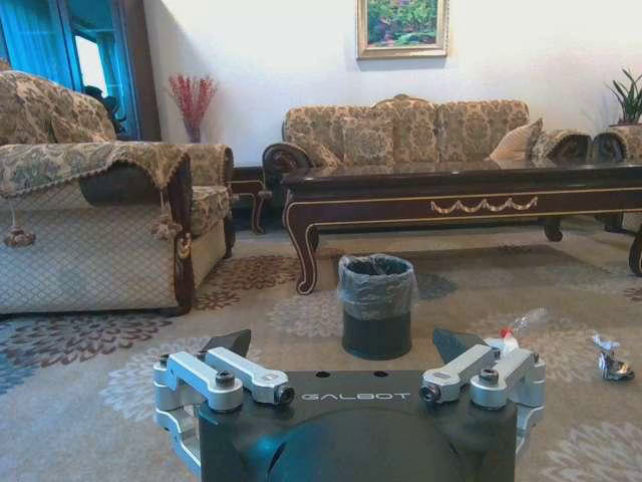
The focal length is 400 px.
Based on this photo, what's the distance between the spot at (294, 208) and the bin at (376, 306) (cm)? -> about 66 centimetres
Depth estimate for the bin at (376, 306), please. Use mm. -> about 1153 millimetres
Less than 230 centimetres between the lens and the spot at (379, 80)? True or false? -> false
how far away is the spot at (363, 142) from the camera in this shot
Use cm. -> about 315 centimetres
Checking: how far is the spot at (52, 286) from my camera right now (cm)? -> about 150 centimetres
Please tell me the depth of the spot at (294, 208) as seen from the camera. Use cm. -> about 165 centimetres
